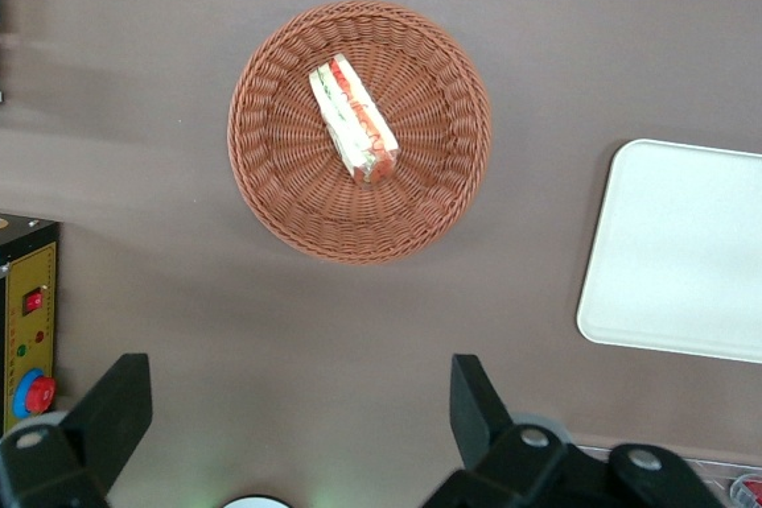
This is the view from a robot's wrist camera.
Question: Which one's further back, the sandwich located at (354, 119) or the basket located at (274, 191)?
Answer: The basket.

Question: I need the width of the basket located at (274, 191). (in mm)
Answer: About 294mm.

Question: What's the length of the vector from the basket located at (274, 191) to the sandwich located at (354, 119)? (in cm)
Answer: About 15.3cm.

